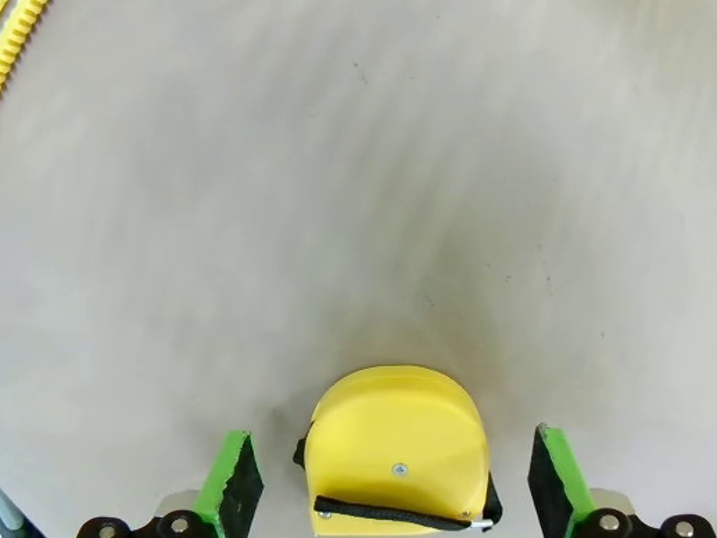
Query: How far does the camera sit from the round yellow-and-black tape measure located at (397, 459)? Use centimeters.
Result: 14.2
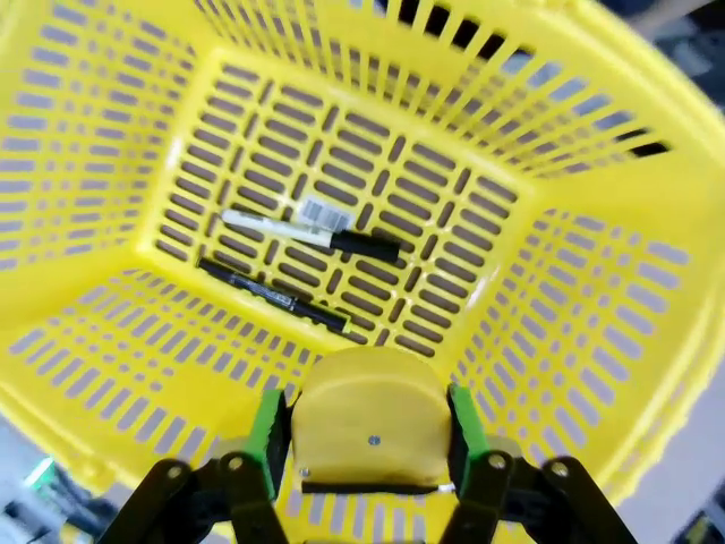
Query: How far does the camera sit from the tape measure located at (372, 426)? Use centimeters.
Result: 12.1
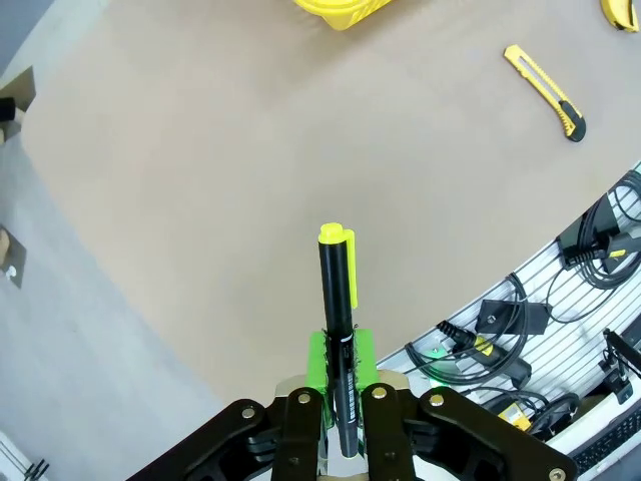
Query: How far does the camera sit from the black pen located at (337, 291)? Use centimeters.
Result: 12.9
